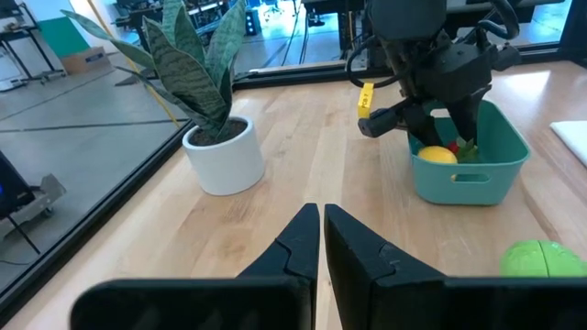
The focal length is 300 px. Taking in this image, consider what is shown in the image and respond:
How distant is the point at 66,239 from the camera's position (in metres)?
0.34

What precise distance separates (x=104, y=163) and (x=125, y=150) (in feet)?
0.67

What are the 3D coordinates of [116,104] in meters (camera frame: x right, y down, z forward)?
(-2.290, -0.814, 3.751)

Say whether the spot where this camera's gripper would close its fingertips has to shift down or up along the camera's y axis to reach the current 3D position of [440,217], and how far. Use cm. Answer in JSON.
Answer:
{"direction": "down", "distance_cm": 3.1}

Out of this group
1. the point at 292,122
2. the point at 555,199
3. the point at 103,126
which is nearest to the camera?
the point at 555,199

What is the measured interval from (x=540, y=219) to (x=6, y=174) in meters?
2.38

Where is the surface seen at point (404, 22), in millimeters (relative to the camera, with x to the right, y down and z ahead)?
(96, -128, 259)

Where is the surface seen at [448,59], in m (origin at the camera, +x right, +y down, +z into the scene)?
(0.150, -0.107, 0.288)

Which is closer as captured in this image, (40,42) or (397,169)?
(397,169)

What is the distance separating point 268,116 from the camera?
585 mm

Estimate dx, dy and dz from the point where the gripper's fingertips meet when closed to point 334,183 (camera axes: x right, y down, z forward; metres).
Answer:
(0.038, 0.001, 0.265)

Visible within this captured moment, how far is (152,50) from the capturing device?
0.27 meters

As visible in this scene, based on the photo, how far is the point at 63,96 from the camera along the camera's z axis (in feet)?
14.79

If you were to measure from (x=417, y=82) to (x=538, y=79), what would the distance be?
0.39m

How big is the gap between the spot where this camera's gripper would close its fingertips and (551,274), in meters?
0.19

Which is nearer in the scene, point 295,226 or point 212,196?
point 295,226

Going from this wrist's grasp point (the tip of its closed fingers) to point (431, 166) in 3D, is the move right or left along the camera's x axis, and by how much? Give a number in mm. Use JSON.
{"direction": "right", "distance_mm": 120}

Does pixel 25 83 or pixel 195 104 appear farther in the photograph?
pixel 25 83

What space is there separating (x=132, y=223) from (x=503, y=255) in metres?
0.40

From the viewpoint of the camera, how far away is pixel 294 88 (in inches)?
27.55

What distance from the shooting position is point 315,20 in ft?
4.05

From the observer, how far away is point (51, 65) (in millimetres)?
4929

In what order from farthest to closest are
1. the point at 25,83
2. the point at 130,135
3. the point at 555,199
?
the point at 25,83 → the point at 130,135 → the point at 555,199

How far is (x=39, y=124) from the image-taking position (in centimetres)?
356.0

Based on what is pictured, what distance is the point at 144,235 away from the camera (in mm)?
351

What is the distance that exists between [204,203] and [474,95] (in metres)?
0.34

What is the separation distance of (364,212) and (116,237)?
0.29 meters
